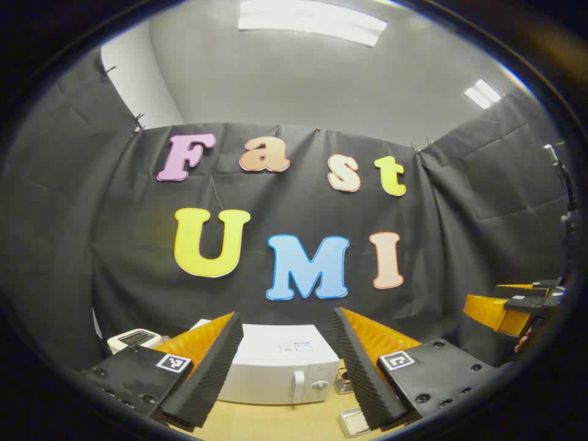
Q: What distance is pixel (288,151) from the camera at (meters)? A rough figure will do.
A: Approximately 1.0 m
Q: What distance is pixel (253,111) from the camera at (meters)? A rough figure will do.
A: Approximately 2.2 m
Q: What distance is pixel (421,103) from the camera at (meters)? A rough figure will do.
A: Approximately 1.6 m
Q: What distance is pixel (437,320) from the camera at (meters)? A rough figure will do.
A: Approximately 0.7 m
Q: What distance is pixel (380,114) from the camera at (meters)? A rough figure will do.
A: Approximately 1.9 m
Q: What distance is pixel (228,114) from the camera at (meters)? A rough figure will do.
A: Approximately 2.2 m
